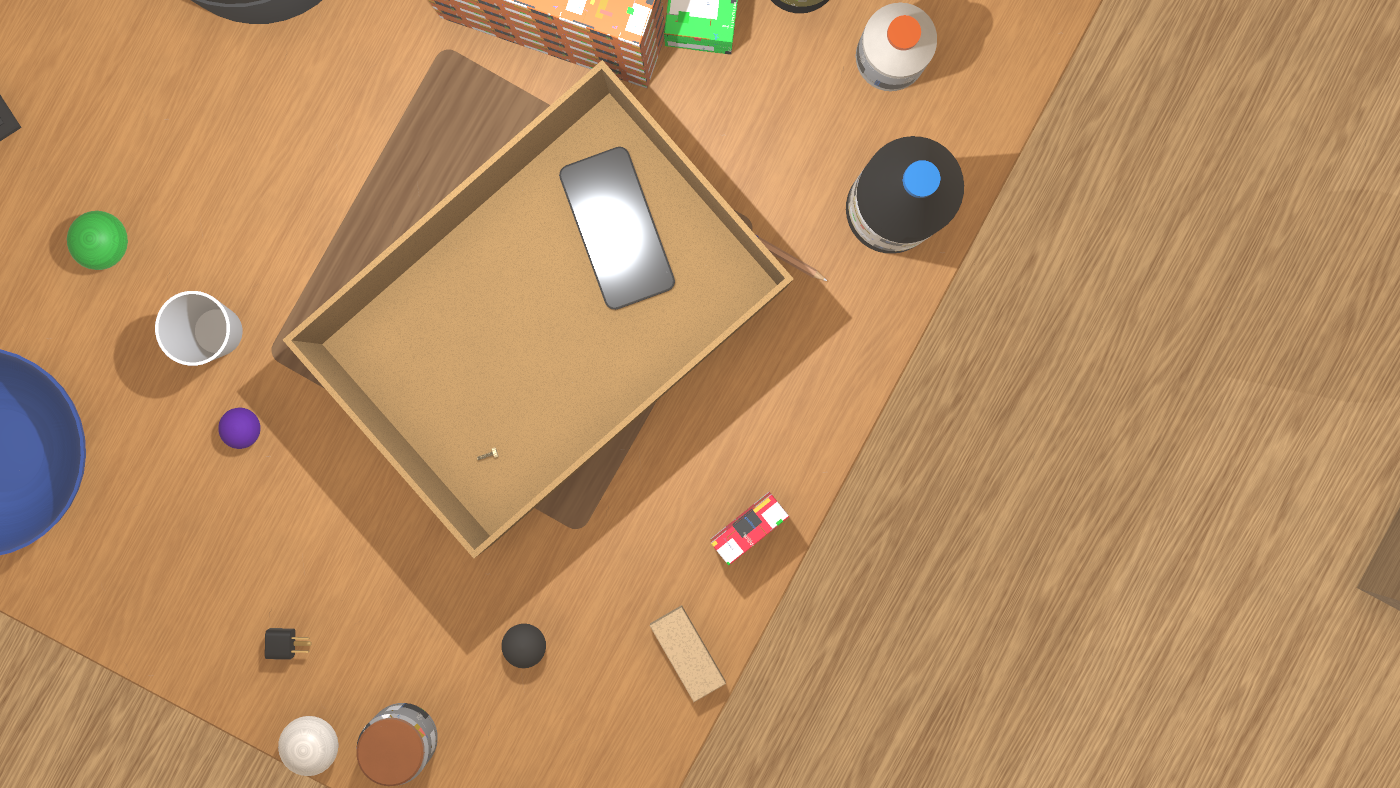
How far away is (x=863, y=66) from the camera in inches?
84.71

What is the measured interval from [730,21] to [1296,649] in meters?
1.452

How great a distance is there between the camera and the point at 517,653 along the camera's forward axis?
2.158 metres

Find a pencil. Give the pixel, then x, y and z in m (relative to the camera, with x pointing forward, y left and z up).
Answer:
(792,260), at (2.191, -0.089, 0.129)

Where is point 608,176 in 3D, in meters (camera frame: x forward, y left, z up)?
(2.187, 0.088, 0.210)

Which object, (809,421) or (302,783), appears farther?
(302,783)

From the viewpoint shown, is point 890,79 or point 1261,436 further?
point 1261,436

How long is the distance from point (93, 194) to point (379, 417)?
0.359m

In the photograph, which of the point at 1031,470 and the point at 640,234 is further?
the point at 1031,470

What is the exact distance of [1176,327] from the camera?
311.6cm

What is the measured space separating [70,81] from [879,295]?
81.1 cm

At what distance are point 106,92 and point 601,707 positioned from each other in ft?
2.510

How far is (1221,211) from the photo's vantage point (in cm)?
311.6

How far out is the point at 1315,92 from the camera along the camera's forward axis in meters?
3.116

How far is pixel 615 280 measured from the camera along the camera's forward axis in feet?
7.177

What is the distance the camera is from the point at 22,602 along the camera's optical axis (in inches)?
86.62

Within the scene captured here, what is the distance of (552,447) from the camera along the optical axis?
7.205 feet

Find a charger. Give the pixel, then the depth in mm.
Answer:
[283, 643], 2172 mm

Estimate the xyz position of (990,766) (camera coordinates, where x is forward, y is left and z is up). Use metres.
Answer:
(3.118, -0.399, -0.512)
